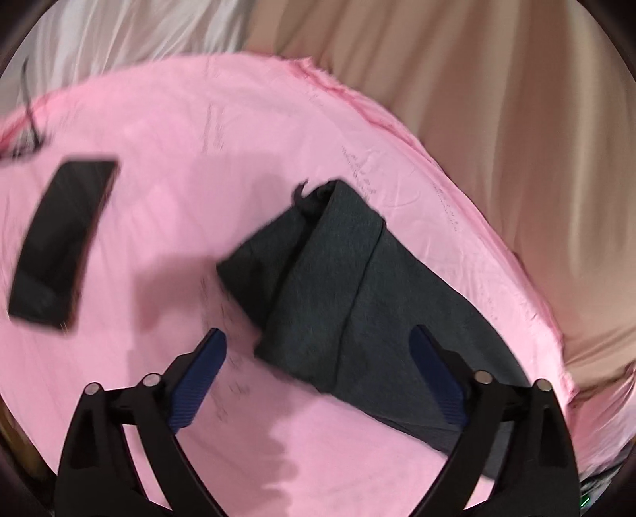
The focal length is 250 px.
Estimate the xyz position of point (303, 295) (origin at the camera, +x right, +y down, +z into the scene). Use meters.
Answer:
(-0.010, 0.025, 0.167)

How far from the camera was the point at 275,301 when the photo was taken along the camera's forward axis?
16.5 centimetres

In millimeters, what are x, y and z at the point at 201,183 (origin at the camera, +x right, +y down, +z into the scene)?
(-108, -70, 203)

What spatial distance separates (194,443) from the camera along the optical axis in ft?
0.341

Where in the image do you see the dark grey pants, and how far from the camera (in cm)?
(346,294), 18.4 cm

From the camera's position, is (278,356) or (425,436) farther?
(425,436)

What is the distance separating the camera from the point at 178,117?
9.11 inches

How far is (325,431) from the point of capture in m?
0.147

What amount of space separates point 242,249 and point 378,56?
0.499 meters

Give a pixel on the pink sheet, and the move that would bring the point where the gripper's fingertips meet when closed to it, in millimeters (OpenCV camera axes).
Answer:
[199,131], offset (-137, -184, 103)

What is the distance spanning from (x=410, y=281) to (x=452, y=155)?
15.41 inches

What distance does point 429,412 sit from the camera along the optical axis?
170 mm

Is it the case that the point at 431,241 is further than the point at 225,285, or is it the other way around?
the point at 431,241

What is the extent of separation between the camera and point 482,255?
400 millimetres

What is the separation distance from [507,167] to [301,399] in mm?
529

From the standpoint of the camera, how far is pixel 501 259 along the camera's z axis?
44.6 cm

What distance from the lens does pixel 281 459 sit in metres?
0.122

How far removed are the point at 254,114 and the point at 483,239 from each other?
0.495m

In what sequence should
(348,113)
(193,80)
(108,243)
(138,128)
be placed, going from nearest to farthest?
(108,243) → (138,128) → (193,80) → (348,113)
